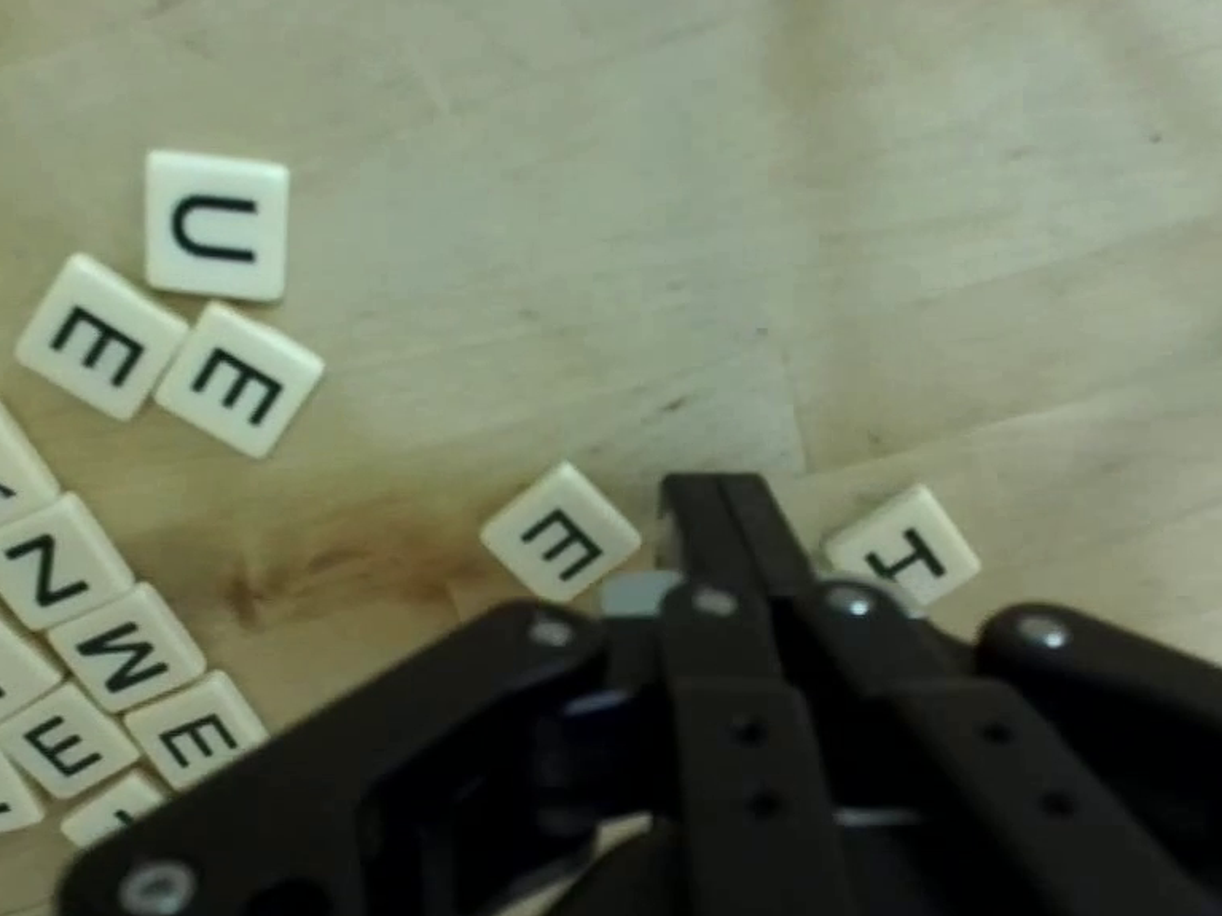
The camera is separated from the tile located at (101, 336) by 165mm.
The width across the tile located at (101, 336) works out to 19mm.
